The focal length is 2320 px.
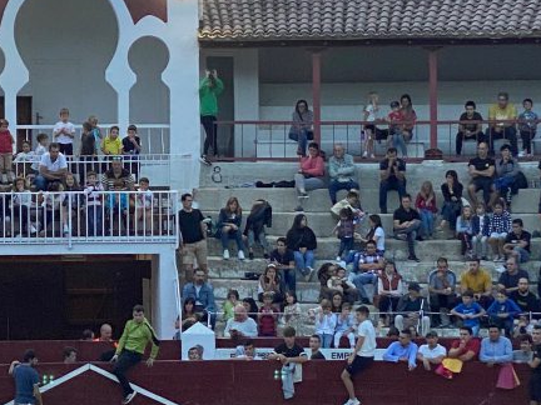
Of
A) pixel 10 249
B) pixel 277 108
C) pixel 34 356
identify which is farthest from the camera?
pixel 277 108

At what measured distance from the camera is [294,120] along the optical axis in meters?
38.5

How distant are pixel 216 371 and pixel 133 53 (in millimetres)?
11490

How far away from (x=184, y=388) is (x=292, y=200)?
815 centimetres

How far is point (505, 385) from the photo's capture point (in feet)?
93.8

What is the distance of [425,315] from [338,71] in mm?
10758

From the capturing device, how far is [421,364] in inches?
1139

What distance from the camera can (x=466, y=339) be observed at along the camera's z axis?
95.2 ft

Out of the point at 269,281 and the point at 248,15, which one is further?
the point at 248,15

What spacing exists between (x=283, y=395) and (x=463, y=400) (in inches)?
87.3

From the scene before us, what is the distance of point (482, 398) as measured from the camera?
28.7 metres

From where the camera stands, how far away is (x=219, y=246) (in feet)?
114

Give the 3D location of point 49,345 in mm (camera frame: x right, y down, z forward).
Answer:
(-2818, 1830, 29514)

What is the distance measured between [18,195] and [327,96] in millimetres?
8910

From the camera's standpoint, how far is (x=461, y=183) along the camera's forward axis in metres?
36.6

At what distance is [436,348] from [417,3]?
11535 mm

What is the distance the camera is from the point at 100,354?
2911cm

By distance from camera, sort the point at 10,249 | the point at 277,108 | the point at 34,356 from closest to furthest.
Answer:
the point at 34,356, the point at 10,249, the point at 277,108

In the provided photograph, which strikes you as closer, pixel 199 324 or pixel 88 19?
pixel 199 324

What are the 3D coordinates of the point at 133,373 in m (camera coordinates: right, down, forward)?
(-1.69, 2.11, 28.59)

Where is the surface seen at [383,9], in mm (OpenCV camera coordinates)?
(1899, -3248, 39132)

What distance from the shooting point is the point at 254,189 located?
36.6m
